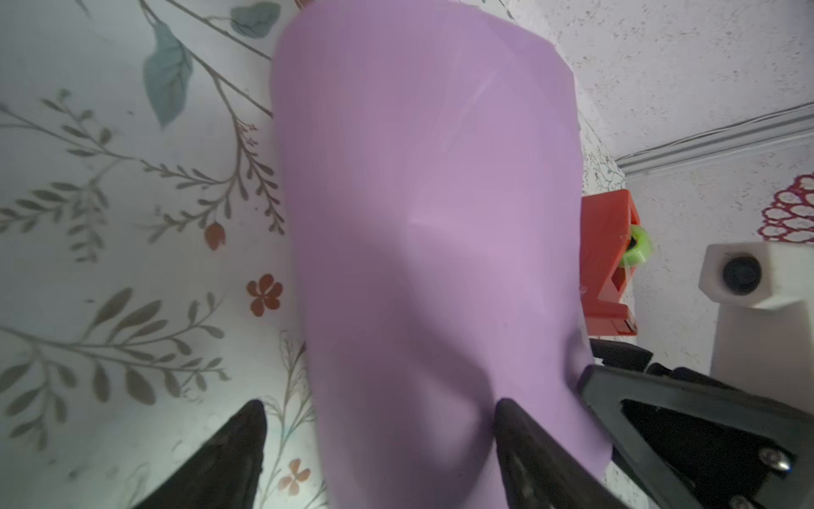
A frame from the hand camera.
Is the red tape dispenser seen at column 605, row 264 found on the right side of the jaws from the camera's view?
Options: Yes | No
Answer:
Yes
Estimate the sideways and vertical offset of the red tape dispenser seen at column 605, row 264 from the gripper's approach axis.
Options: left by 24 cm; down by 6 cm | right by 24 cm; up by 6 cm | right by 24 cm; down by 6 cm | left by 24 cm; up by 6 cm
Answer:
right by 24 cm; down by 6 cm
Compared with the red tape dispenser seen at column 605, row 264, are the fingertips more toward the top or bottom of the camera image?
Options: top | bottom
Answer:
bottom
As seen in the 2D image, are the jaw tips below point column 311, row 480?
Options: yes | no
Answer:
no
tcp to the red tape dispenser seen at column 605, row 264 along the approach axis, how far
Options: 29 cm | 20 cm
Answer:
20 cm
